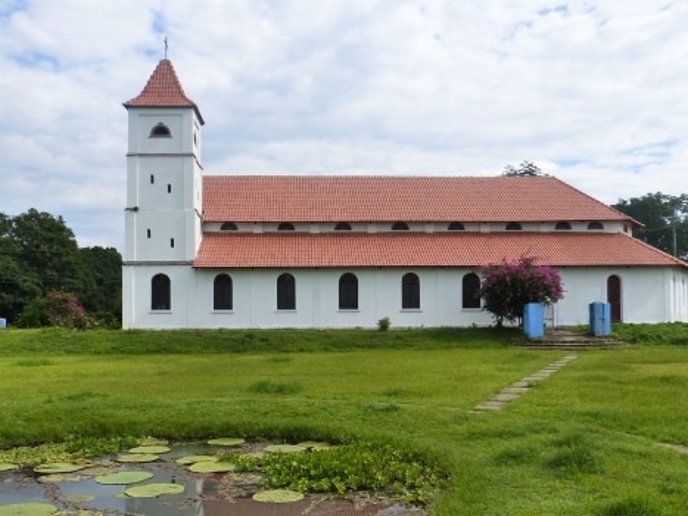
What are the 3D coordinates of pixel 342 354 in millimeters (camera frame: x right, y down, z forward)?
(-55, 3483, 28270)

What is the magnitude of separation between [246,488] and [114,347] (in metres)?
23.2

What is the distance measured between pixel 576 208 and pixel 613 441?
30.0m

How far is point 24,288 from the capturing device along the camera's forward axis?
57.9m

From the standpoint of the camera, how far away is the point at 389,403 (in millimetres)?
13385

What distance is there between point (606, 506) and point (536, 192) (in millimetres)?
34168

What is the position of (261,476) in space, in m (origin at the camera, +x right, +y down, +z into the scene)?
(-0.97, 2.56, 9.14)

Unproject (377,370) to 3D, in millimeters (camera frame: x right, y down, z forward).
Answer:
(891, 2970, 20662)

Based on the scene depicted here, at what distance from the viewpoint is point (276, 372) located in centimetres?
2047

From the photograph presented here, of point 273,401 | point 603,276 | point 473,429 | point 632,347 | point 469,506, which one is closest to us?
point 469,506

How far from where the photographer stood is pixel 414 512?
7636 mm

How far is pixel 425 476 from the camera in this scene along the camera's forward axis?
29.1 feet

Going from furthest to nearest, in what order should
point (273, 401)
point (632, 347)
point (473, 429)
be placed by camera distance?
point (632, 347) → point (273, 401) → point (473, 429)

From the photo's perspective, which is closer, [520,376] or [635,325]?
[520,376]

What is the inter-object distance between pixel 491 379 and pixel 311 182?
23883mm

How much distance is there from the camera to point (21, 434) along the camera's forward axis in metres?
11.4

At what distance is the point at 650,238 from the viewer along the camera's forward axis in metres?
71.1

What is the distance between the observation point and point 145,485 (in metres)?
8.75

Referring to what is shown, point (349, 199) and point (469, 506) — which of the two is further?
point (349, 199)

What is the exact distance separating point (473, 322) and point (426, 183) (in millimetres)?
8400

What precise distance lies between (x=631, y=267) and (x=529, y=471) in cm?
2901

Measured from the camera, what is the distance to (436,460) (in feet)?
30.7

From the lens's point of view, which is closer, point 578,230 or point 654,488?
point 654,488
